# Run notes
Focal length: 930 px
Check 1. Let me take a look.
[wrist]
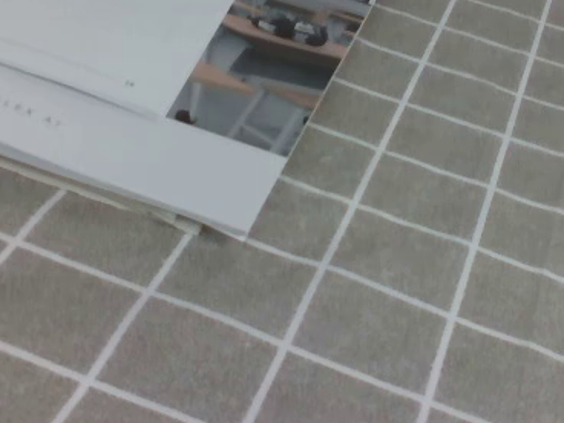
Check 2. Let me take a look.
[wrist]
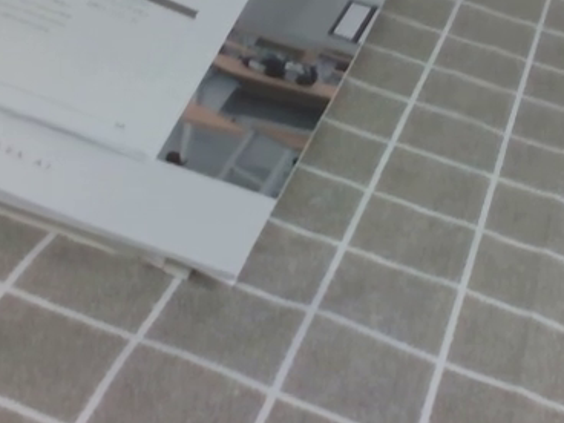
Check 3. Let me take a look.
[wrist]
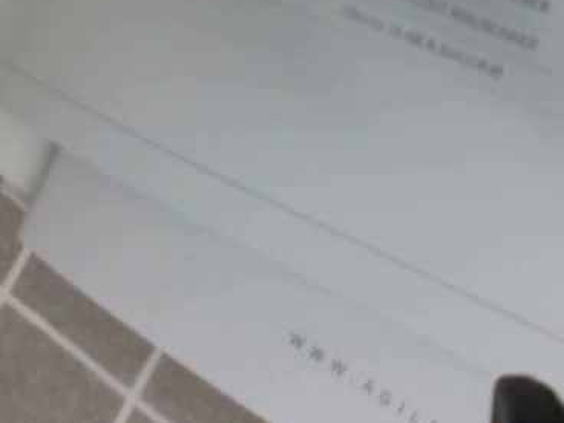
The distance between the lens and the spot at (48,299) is 26.4 centimetres.
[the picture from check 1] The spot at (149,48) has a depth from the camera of 38.9 centimetres.
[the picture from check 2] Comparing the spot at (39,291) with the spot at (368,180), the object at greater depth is the spot at (368,180).
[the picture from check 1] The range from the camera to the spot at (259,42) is 41.4 centimetres.
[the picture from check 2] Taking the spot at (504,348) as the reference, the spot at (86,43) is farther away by 6.5 centimetres.
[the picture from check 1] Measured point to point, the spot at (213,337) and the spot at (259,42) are 16.1 centimetres apart.
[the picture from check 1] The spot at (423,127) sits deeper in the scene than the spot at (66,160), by 7.2 centimetres.
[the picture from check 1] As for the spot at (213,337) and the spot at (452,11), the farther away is the spot at (452,11).
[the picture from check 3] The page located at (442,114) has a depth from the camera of 20.4 centimetres.
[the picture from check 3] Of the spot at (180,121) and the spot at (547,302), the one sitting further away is the spot at (180,121).
